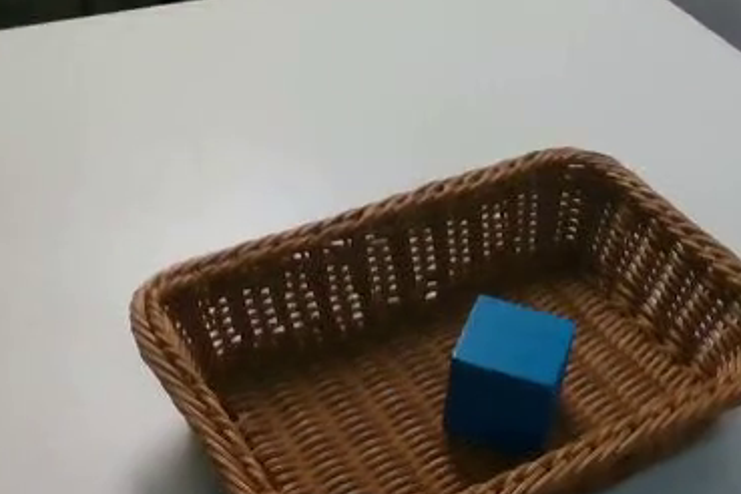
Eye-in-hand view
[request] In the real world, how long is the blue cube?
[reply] 2.8 inches
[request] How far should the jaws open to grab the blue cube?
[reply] 2.0 inches
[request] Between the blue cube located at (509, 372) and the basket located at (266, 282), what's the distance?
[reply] 5.4 inches
